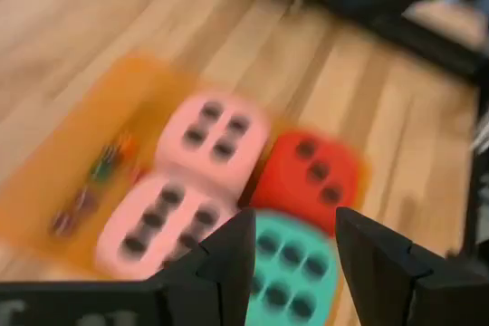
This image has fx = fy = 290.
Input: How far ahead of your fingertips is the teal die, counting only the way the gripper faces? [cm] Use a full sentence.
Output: Counting only the direction the gripper points, the teal die is ahead of the jaw tips by 6.4 centimeters.
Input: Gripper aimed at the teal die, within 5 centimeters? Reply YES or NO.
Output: NO
